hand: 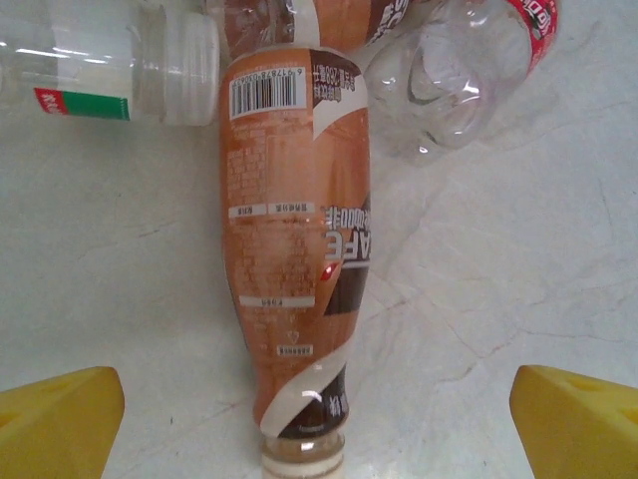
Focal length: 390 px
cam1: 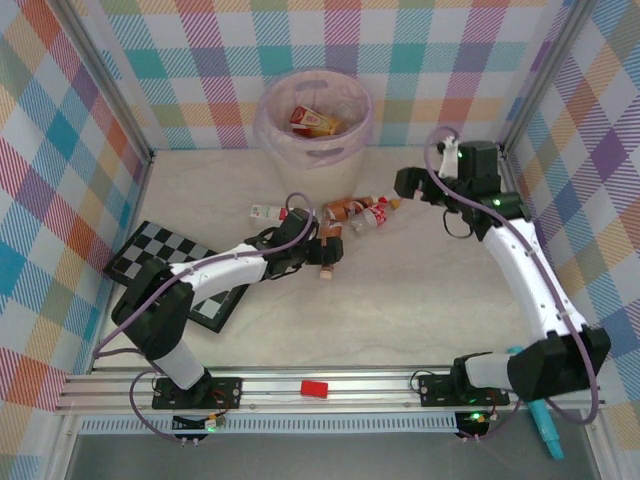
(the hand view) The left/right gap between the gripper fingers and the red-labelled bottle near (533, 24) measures 4.1 inches right.
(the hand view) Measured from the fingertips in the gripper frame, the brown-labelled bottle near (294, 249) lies 0.3 inches left, 0.5 inches up and 1.8 inches forward.
